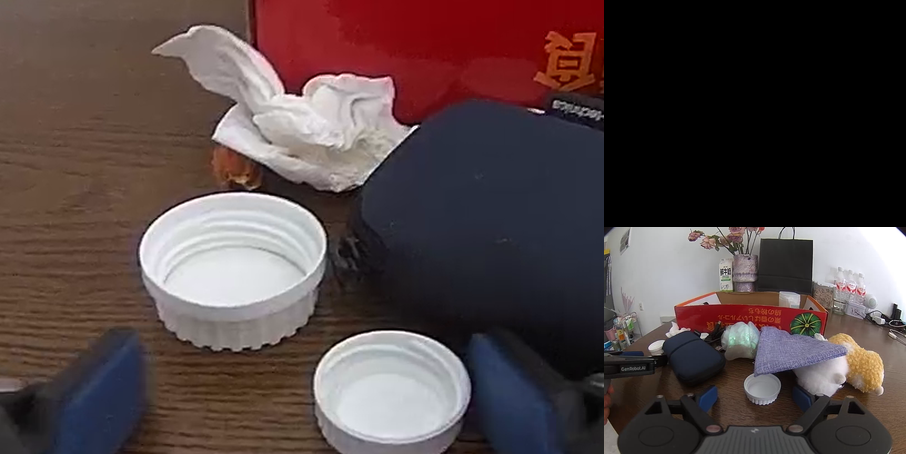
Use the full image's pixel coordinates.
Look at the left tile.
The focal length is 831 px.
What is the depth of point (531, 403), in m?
0.109
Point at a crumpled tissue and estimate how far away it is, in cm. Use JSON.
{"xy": [306, 118], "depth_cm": 21.5}
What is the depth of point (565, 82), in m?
0.251
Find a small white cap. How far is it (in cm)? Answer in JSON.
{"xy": [392, 399], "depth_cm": 15.3}
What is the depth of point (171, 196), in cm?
23.0
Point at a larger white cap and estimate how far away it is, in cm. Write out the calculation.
Position in the image: (231, 254)
Edge pixels: (140, 272), (325, 272)
Apparent size = 325 − 140 = 185 px
Physical size ≈ 4.0 cm
Distance = focal length × physical size / apparent size = 831 × 4.0 / 185 = 18.0 cm
